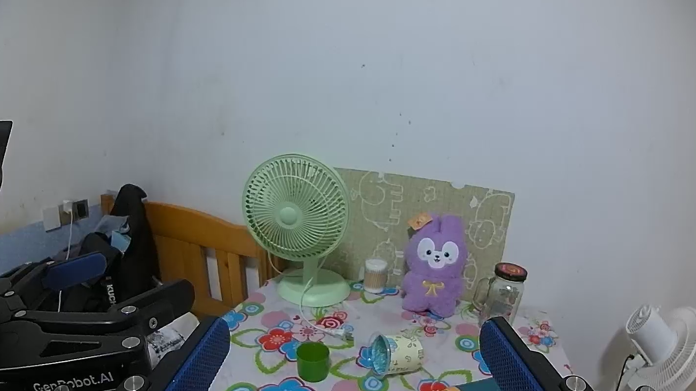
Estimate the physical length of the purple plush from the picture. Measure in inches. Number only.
8.4
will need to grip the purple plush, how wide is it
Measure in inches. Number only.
5.1
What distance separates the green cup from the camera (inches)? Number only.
17.7
